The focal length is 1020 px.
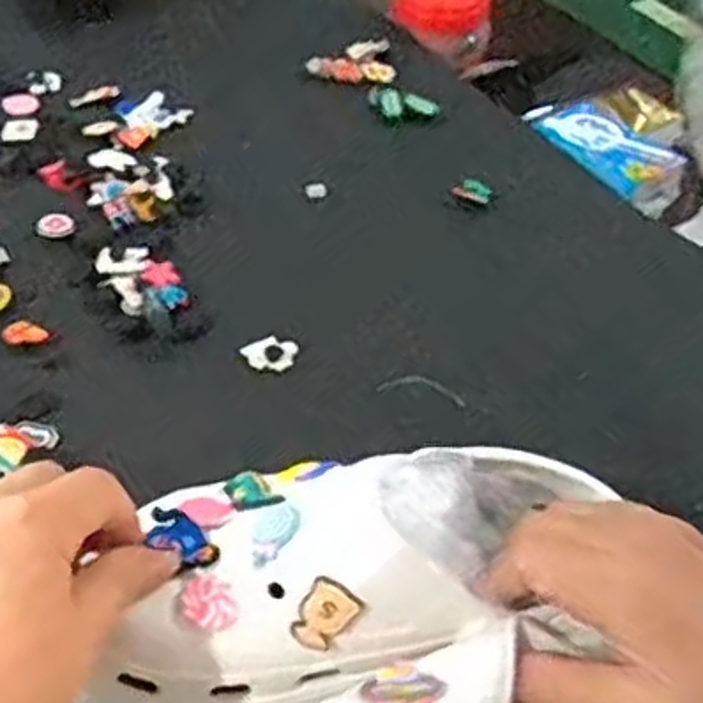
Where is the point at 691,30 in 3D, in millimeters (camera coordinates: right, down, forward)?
(388, -368, 1212)

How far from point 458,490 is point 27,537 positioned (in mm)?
162

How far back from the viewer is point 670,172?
82.9 centimetres

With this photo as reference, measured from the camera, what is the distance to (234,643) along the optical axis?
1.224 ft

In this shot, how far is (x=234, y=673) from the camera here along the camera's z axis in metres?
0.378

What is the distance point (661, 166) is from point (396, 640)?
1.793 feet

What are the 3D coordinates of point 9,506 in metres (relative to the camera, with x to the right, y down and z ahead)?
(-0.112, 0.050, 0.325)

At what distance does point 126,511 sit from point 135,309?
9.92 inches

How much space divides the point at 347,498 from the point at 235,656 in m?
0.071

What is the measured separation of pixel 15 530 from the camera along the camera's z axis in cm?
31.7

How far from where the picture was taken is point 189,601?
37.7 cm

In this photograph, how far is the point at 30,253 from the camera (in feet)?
2.093

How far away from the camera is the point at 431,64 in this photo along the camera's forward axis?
88.6 centimetres

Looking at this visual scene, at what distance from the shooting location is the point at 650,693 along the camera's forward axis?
36.0cm

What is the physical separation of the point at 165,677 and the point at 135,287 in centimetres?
29.3

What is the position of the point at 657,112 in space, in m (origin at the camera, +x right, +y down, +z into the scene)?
(0.282, -0.222, 0.978)

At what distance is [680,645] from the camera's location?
357mm

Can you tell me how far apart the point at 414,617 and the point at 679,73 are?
2.981 feet
